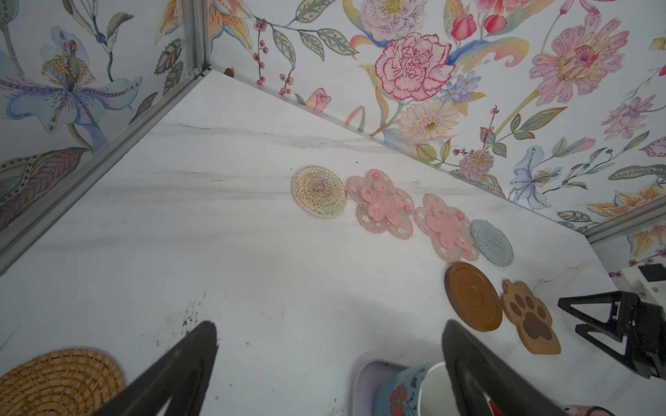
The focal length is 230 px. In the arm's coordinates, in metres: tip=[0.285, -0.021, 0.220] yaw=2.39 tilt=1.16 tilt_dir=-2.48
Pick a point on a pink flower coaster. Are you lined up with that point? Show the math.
Pink flower coaster: at (385, 208)
Where the gripper would land if lowered straight down: (261, 376)
Gap right in the picture ≈ 0.193 m
Gap up in the picture ≈ 0.253 m
Picture right, in the arm's axes = (cos(yaw), sin(yaw)) = (cos(2.39), sin(2.39)) = (-0.731, 0.683)
Picture up, in the arm's axes = (-sin(yaw), cos(yaw)) = (-0.683, -0.731)
Move = gap right * picture right + gap up * picture up = 0.193 * (-0.731, 0.683) + 0.253 * (-0.683, -0.731) = (-0.314, -0.053) m
Goal = tip + move = (0.285, -0.021) + (-0.314, -0.053) = (-0.029, -0.074) m
Length of the move = sqrt((-0.314)^2 + (-0.053)^2) = 0.318 m
Lined up (within 0.02 m)? 0.318 >= 0.02, so no
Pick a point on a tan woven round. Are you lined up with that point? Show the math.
Tan woven round: at (66, 382)
Where the gripper would land if lowered straight down: (261, 376)
Gap right in the picture ≈ -0.162 m
Gap up in the picture ≈ -0.005 m
Picture right, in the arm's axes = (cos(yaw), sin(yaw)) = (cos(2.39), sin(2.39)) = (-0.731, 0.683)
Picture up, in the arm's axes = (-sin(yaw), cos(yaw)) = (-0.683, -0.731)
Move = gap right * picture right + gap up * picture up = -0.162 * (-0.731, 0.683) + (-0.005) * (-0.683, -0.731) = (0.122, -0.107) m
Goal = tip + move = (0.285, -0.021) + (0.122, -0.107) = (0.407, -0.128) m
Length of the move = sqrt(0.122^2 + (-0.107)^2) = 0.162 m
Lined up (within 0.02 m)? 0.162 >= 0.02, so no
